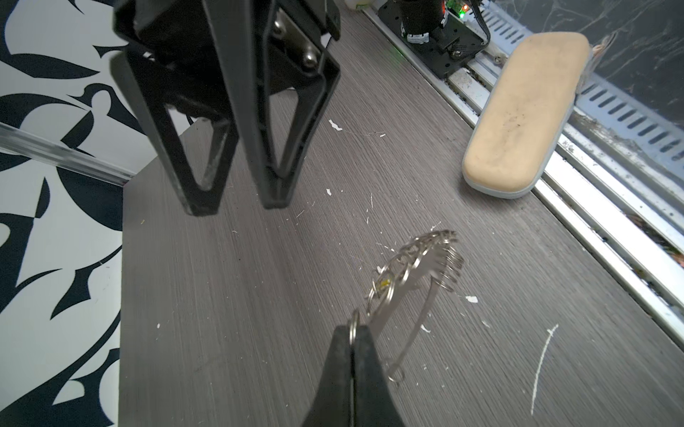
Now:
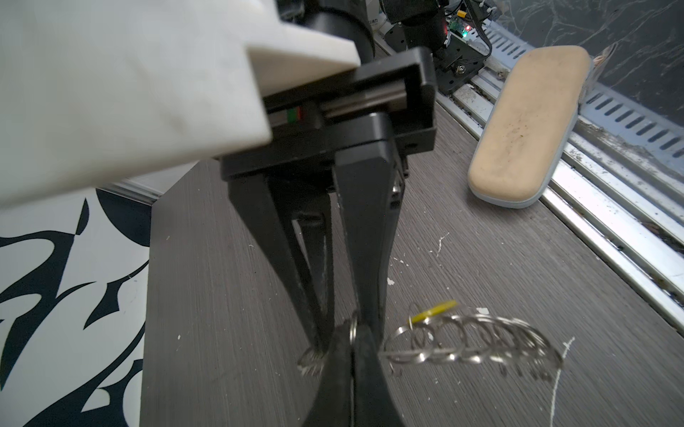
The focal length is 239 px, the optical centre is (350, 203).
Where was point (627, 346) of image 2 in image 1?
[606, 332]
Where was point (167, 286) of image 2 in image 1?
[144, 273]
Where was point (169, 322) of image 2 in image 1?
[147, 310]
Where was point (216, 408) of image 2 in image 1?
[200, 396]
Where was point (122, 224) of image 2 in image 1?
[90, 206]
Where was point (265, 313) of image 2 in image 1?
[251, 301]
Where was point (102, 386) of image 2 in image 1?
[74, 378]
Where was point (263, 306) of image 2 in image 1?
[248, 294]
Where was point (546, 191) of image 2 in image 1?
[538, 182]
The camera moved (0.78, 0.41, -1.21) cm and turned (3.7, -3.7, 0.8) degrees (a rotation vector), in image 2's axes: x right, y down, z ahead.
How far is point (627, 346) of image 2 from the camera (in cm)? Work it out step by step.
In image 1: (606, 332)
Lens distortion: small, but non-square pixels can throw off triangulation
Depth: about 20.1 cm
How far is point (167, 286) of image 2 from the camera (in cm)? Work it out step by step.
In image 1: (144, 273)
Lens distortion: small
Corrected for the turn = (144, 273) rotated by (-3.7, 3.7, -0.8) degrees = (167, 289)
Parallax in y = 289 - 286 = 3 px, too small to triangulate
Depth: about 51.6 cm
